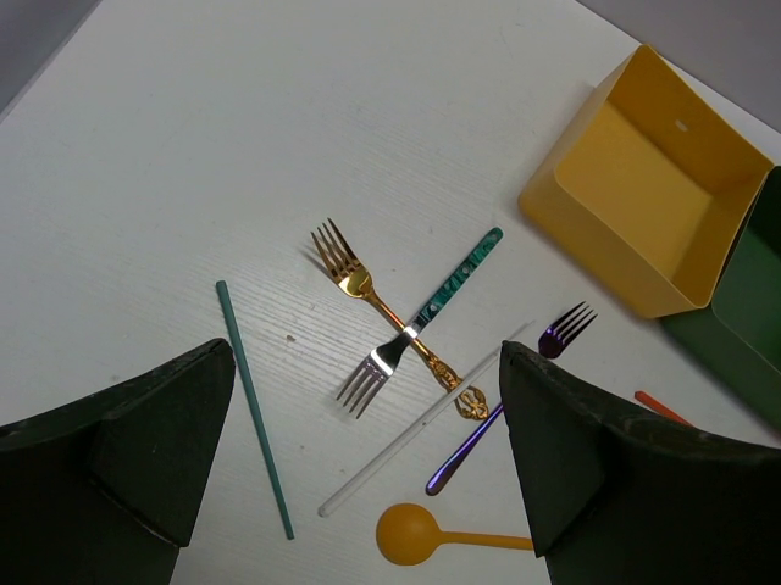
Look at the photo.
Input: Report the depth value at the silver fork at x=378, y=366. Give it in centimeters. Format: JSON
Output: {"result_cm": 37.2}
